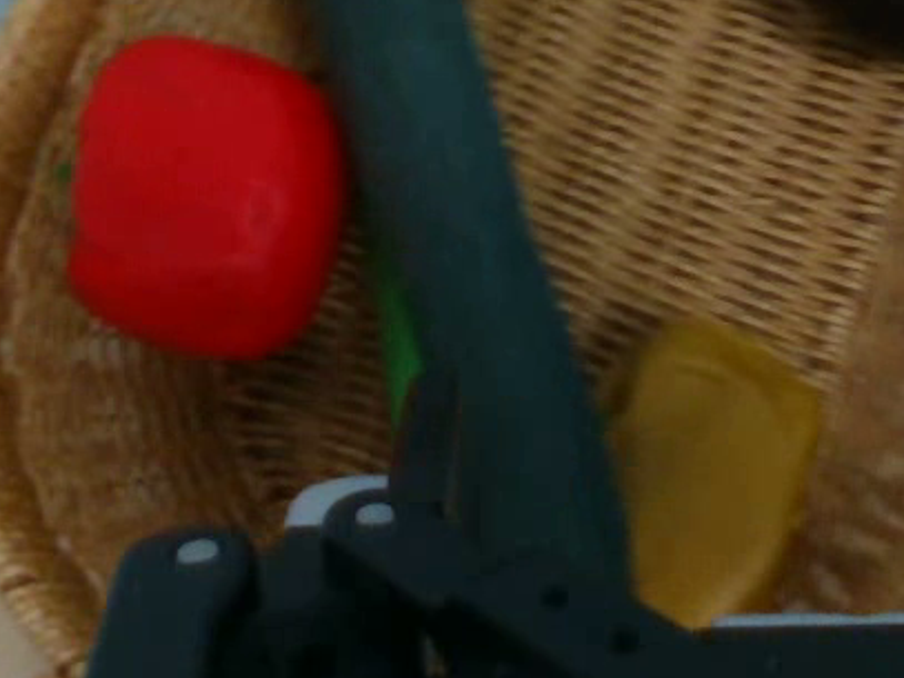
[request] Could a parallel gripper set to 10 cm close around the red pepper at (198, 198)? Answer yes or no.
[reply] yes
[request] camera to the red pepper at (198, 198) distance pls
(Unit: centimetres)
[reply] The red pepper at (198, 198) sits about 31.2 cm away.
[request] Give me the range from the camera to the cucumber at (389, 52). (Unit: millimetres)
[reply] Approximately 312 mm.
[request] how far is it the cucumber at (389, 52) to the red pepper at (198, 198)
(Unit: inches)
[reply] Looks like 2.2 in.
